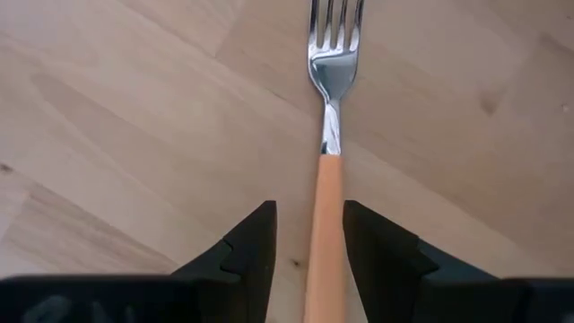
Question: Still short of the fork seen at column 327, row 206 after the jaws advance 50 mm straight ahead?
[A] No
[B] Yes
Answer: [A]

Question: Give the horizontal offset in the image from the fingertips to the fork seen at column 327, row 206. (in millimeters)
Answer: right 9 mm

